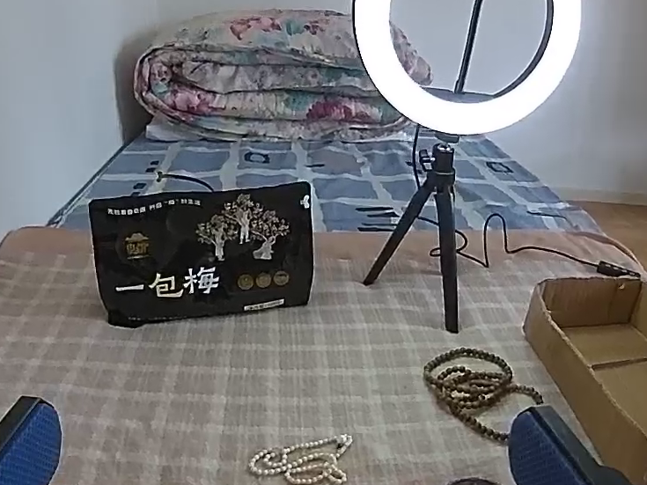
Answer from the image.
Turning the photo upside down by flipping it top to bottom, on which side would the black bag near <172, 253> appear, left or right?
Left
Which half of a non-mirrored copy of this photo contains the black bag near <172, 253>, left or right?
Left
